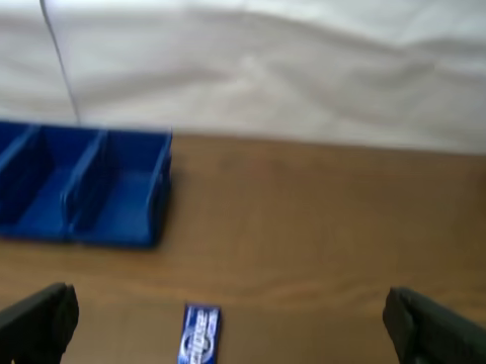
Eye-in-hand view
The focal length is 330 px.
Prompt: how far is the tray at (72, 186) in front of gripper along the direction its pointing
Answer in cm. Return JSON.
Response: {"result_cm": 25.6}

Prompt: Work out how far left or right the tray is from the claw. Answer in cm. Return JSON. Count right as positive.
Response: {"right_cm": -19.1}

